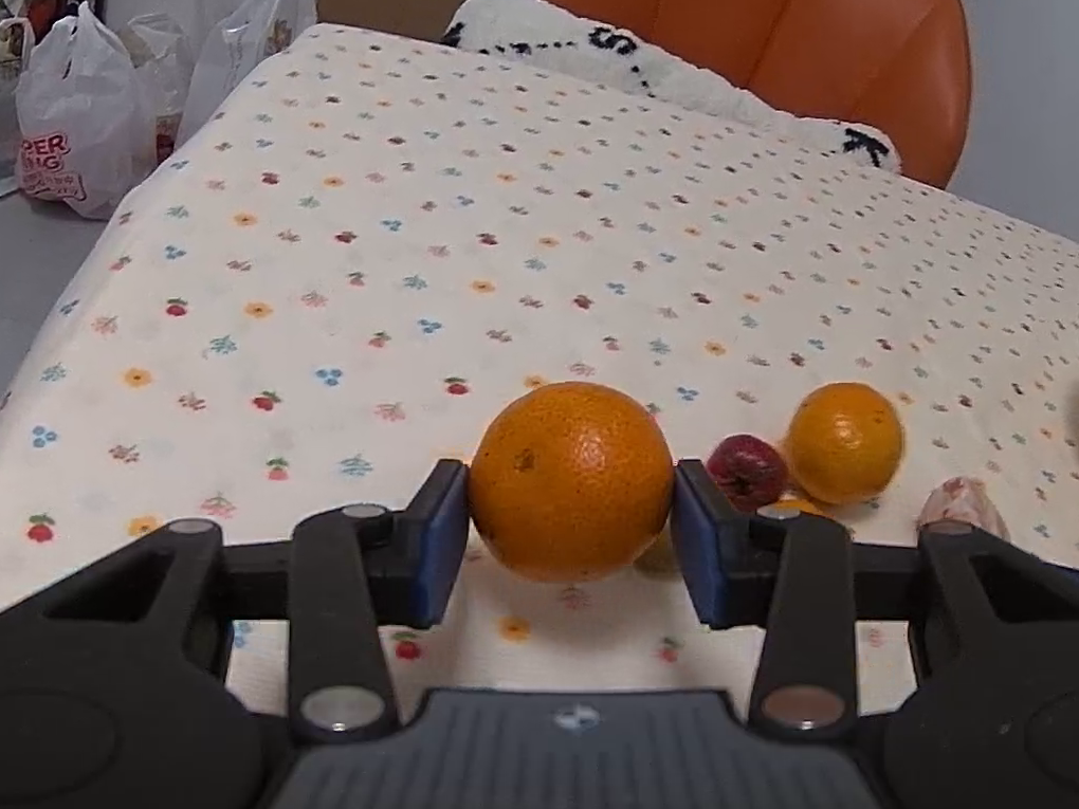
**Question:** After a left-right flip of the picture, where would the orange seen at x=572, y=470 sit relative to the red fruit seen at x=749, y=470: left or right?
**Answer:** right

**Question:** Would an on-camera flash light the red fruit seen at x=749, y=470 more strongly than the orange seen at x=572, y=470?
**Answer:** no

**Question:** If a depth image from this camera shows near things brighter, would the red fruit seen at x=749, y=470 appear darker than the orange seen at x=572, y=470?
**Answer:** yes

